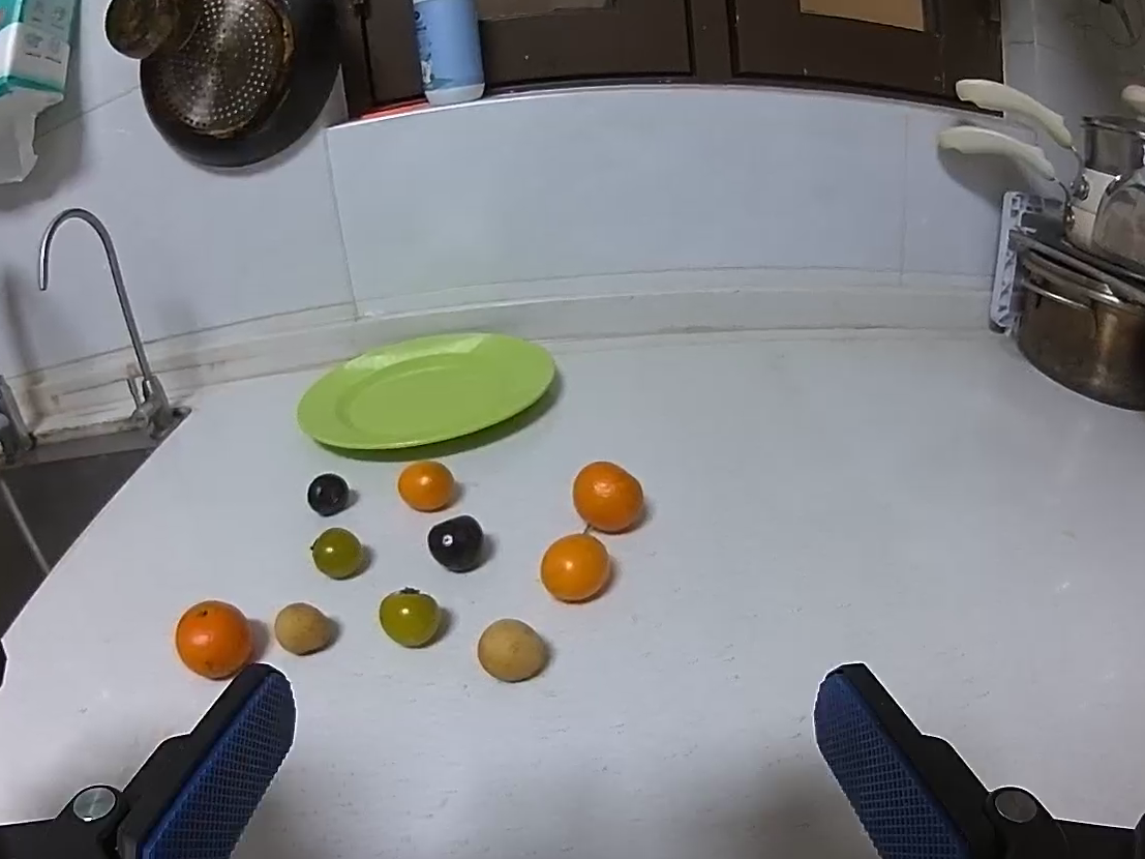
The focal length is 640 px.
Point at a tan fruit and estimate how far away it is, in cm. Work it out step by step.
Pixel: (511, 650)
Edges: (485, 628), (537, 676)
Span in pixels = √((537 - 485)² + (676 - 628)²) = 71 px
Actual span ≈ 3.1 cm
Depth = focal length · actual span / span in pixels = 640 · 3.1 / 71 = 27.9 cm
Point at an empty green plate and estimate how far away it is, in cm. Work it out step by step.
Pixel: (426, 391)
Edges: (303, 433), (551, 355)
Span in pixels = √((551 - 303)² + (433 - 355)²) = 260 px
Actual span ≈ 22.1 cm
Depth = focal length · actual span / span in pixels = 640 · 22.1 / 260 = 54.4 cm
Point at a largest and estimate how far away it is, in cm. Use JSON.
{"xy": [213, 640], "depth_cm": 27.4}
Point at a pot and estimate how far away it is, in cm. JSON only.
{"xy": [1093, 346], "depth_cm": 43.4}
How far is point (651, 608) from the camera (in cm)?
31.2
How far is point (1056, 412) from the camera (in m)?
0.442
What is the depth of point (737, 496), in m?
0.386
